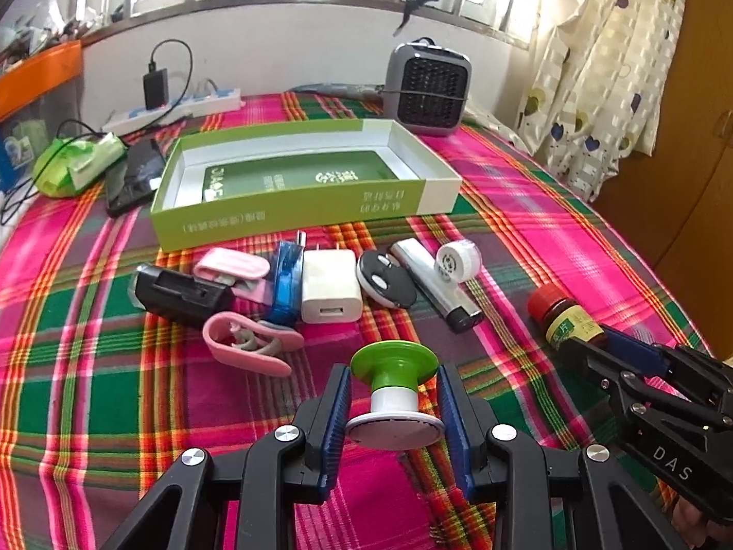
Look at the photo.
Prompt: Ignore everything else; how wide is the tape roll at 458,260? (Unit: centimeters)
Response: 3.0

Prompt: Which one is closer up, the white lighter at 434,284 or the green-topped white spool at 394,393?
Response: green-topped white spool

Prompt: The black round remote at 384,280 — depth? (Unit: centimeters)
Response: 17.7

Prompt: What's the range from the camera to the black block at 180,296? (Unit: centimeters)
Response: 14.1

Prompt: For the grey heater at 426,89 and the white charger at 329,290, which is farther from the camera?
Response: grey heater

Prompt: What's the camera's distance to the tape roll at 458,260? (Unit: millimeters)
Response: 198

